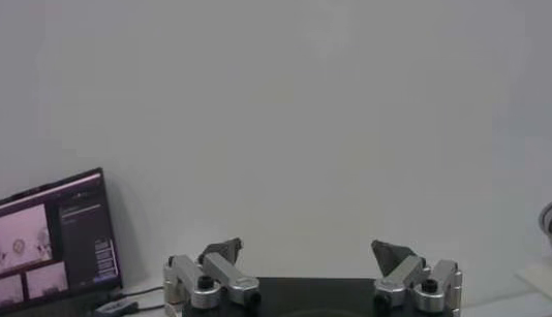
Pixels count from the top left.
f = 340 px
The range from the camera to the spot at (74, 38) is 28.5 inches.
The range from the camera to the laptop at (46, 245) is 27.8 inches.
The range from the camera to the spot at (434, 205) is 23.9 inches.
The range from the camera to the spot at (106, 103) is 28.2 inches.
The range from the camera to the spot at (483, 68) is 23.1 inches.
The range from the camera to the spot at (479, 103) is 23.2 inches.
